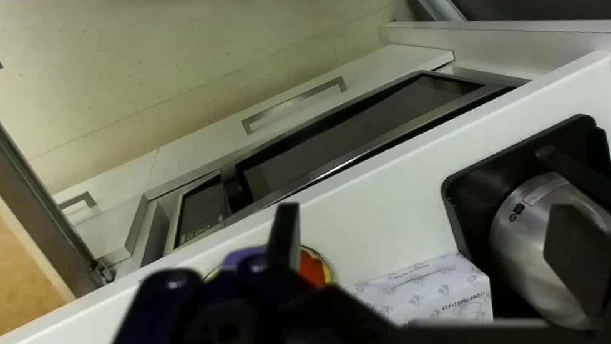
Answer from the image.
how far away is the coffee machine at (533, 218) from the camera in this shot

Around 52.4 centimetres.

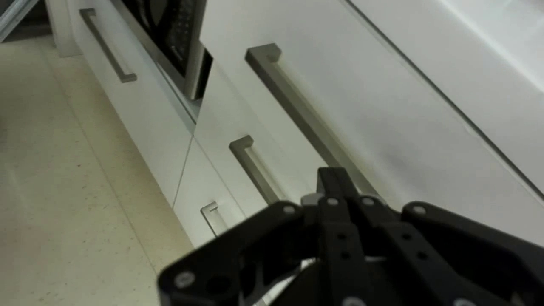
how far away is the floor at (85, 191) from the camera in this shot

Around 91.9 centimetres.

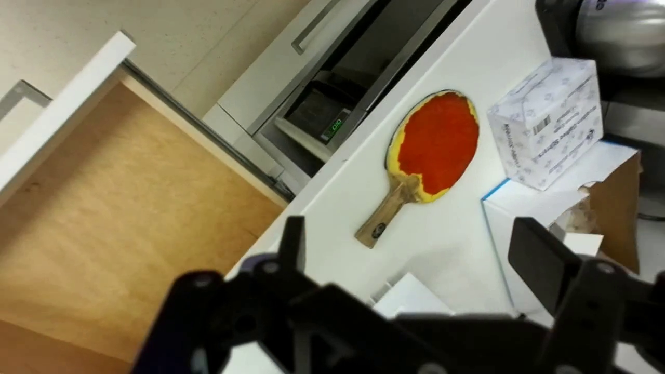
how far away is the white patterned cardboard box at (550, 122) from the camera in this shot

Around 54.9 centimetres.

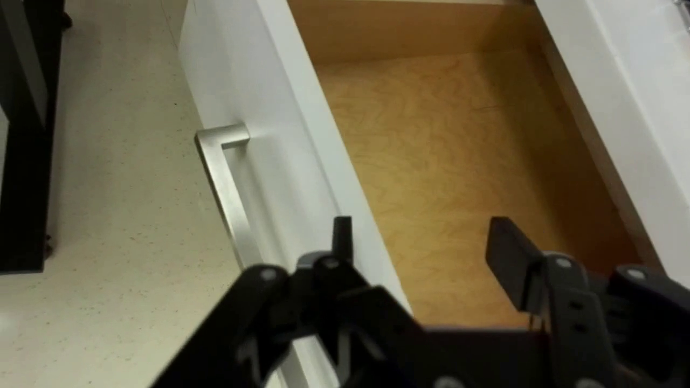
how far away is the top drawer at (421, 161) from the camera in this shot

Around 41.9 centimetres.

